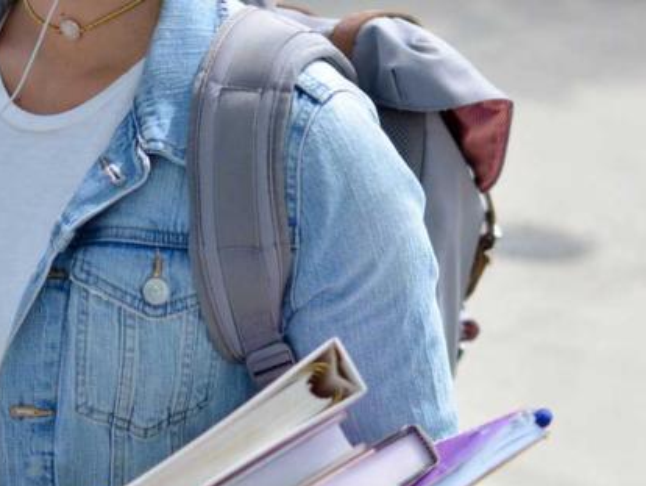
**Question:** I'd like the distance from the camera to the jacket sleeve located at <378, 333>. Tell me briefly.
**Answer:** 5.4 ft from the camera.

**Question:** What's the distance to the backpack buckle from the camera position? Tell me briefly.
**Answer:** Roughly 5.5 ft from the viewpoint.

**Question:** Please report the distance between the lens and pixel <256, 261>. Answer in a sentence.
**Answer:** That's 5.4 ft.

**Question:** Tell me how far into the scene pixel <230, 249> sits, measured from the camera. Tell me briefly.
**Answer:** Depth: 5.4 ft.

